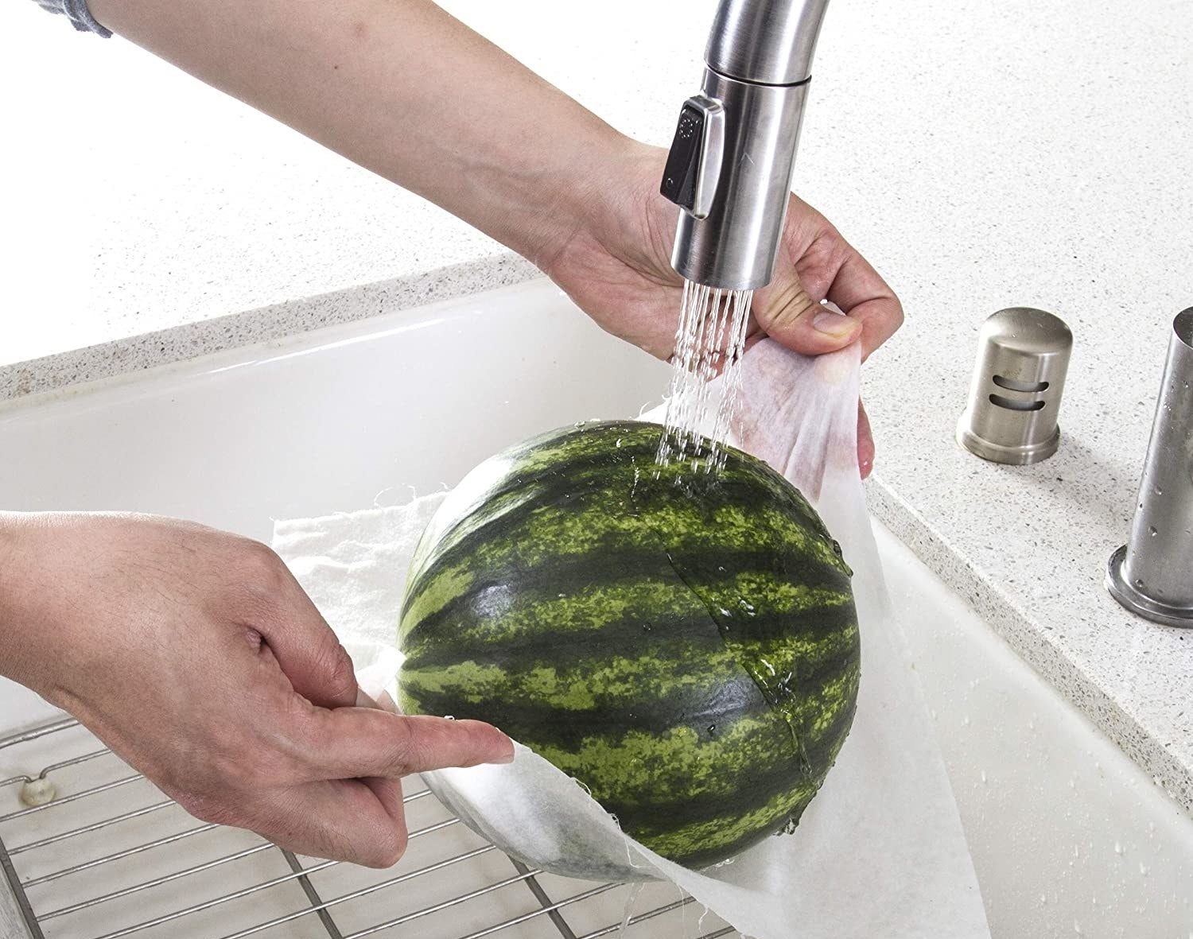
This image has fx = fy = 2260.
> Tell me how far it is between the small watermelon at column 642, row 633 and the stainless steel air gap cap at column 1016, row 386. Tell me briefly.
Close to 301 mm.
> How far off is the stainless steel air gap cap at column 1016, row 386 from whoever took this picture? Answer in a sentence.
It's roughly 1041 mm from the lens.
> what depth is the small watermelon at column 642, row 633 at
Tell me briefly.
817 mm or so.
> Determine whether the spot at pixel column 53, row 363 is positioned farther from the camera than the spot at pixel column 1119, row 579.
Yep.
> How far away does the spot at pixel column 1023, row 729 sit from the point where this was shot? Tell me briefly.
Around 988 mm.
